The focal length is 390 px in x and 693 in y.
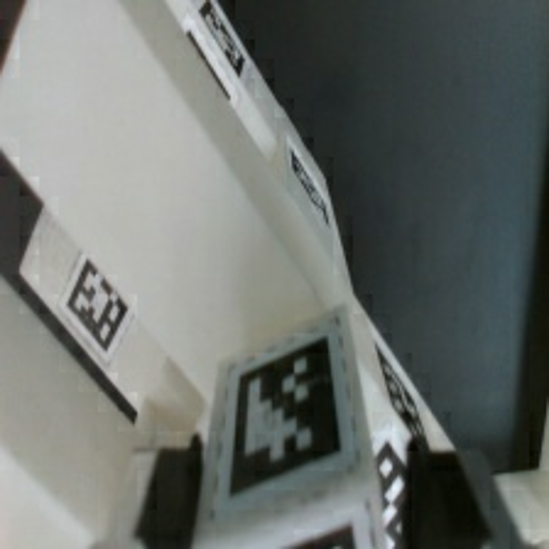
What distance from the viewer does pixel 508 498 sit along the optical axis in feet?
0.731

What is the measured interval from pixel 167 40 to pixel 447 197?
148mm

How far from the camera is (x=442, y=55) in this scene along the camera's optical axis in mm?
177

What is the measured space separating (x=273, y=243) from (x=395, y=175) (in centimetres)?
11.2

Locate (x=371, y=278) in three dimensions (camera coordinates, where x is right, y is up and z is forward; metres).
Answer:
(0.048, -0.002, 0.202)

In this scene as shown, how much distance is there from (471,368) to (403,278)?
0.053 metres

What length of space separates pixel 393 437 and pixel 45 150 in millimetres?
96

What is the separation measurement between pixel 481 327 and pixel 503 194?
0.042 meters

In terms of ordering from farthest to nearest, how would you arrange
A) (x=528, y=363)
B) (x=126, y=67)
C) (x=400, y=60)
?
(x=528, y=363)
(x=400, y=60)
(x=126, y=67)

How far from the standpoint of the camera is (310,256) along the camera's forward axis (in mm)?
106

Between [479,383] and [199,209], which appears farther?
[479,383]

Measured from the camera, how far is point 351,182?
19.0cm

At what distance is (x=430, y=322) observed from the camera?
20.8 centimetres

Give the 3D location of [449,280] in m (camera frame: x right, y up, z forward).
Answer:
(0.089, -0.003, 0.203)

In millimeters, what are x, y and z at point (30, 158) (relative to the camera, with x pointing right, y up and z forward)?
(-57, 15, 90)

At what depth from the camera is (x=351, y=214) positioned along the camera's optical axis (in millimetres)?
193

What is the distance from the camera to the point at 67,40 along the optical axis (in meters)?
0.084

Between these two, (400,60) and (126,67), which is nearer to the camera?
(126,67)

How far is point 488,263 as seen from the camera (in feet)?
0.660

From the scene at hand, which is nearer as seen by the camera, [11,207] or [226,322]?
[226,322]

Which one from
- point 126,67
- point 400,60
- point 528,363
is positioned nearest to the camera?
point 126,67

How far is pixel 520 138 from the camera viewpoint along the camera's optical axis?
7.34 inches
